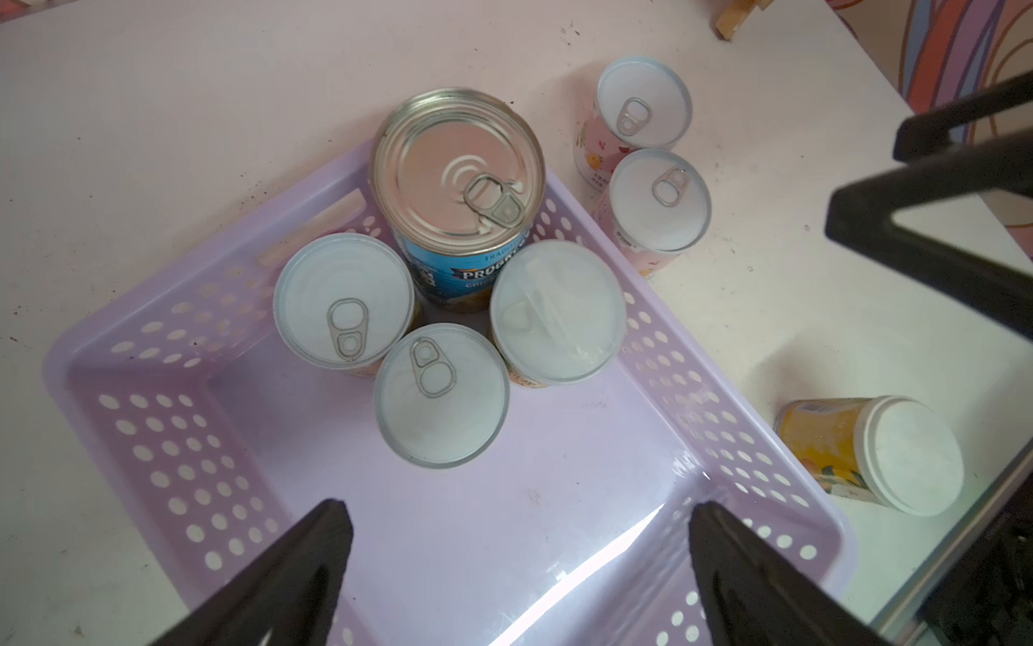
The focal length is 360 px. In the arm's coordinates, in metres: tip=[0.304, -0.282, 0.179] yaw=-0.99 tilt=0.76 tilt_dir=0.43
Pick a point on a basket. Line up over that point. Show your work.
Basket: pixel (529, 546)
Where the gripper would land: (485, 462)
Gap right in the image: about 0.031 m
Gap up in the image: about -0.050 m
Image right, in the arm's axes = (cos(yaw), sin(yaw)) = (cos(-0.99), sin(-0.99)) = (0.549, -0.836)
Image up, in the arm's axes = (-sin(yaw), cos(yaw)) = (0.836, 0.549)
Move = gap right * image right + gap up * image up = 0.031 * (0.549, -0.836) + (-0.050) * (0.836, 0.549) = (-0.025, -0.053) m
Target = tip + move = (0.304, -0.282) + (-0.025, -0.053) = (0.279, -0.335) m
Length of the move = sqrt((-0.025)^2 + (-0.053)^2) = 0.059 m
Lined up to begin with (within 0.02 m)? 0.059 >= 0.02, so no
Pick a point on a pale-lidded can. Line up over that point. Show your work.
Pale-lidded can: pixel (457, 164)
Where the gripper would land: (485, 462)
Gap right in the image: about -0.024 m
Gap up in the image: about 0.140 m
Image right, in the arm's axes = (cos(yaw), sin(yaw)) = (cos(-0.99), sin(-0.99)) = (0.549, -0.836)
Image up, in the arm's axes = (-sin(yaw), cos(yaw)) = (0.836, 0.549)
Move = gap right * image right + gap up * image up = -0.024 * (0.549, -0.836) + 0.140 * (0.836, 0.549) = (0.104, 0.097) m
Target = tip + move = (0.304, -0.282) + (0.104, 0.097) = (0.408, -0.185) m
Length of the move = sqrt(0.104^2 + 0.097^2) = 0.142 m
Lined up to begin with (within 0.02 m)? 0.142 >= 0.02, so no
